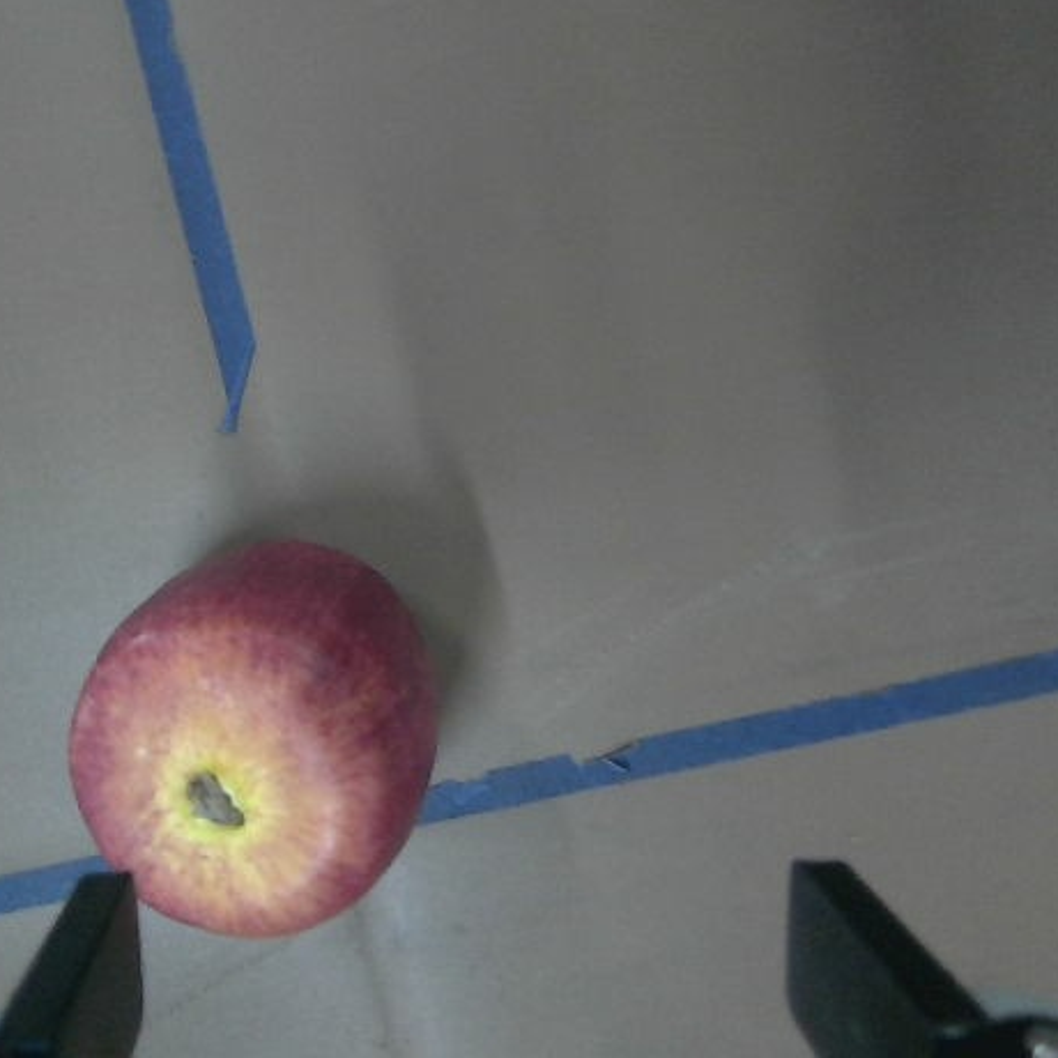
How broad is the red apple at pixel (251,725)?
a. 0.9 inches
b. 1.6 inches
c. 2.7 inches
c
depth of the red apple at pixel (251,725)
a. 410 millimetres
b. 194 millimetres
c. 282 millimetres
b
